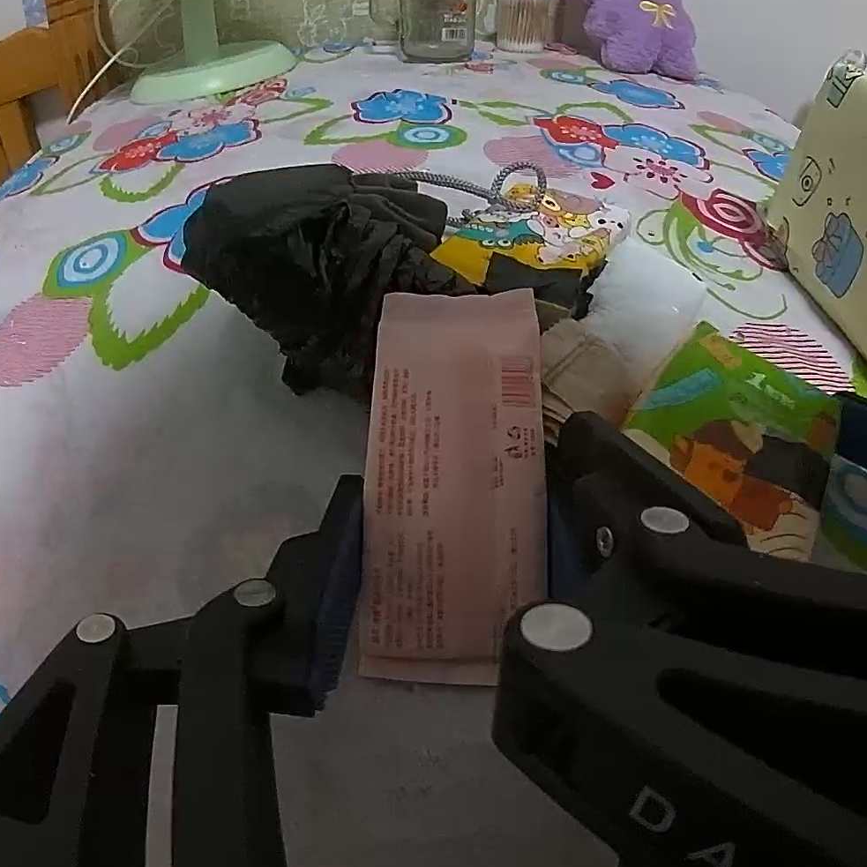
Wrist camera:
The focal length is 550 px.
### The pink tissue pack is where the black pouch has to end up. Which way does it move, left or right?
Right.

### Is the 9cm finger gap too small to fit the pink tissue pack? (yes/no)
No.

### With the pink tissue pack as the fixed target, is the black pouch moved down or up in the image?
Down.

